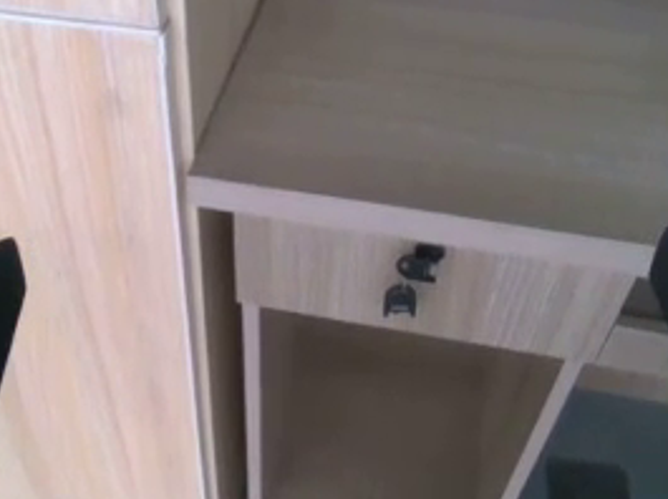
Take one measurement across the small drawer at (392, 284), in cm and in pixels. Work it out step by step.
Real size ~ 28.8 cm
Edge pixels: (237, 260), (613, 318)
Size in the image = sqrt((613 - 237)**2 + (318 - 260)**2) = 380 px
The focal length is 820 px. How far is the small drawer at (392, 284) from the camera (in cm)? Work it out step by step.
Distance = focal length * real size / size in the image = 820 * 28.8 / 380 = 62.1 cm
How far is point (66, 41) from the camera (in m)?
0.522
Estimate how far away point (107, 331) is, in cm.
76.0
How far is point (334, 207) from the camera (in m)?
0.573
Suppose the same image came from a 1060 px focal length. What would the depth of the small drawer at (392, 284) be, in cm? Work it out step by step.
Distance = focal length * real size / size in the image = 1060 * 28.8 / 380 = 80.3 cm
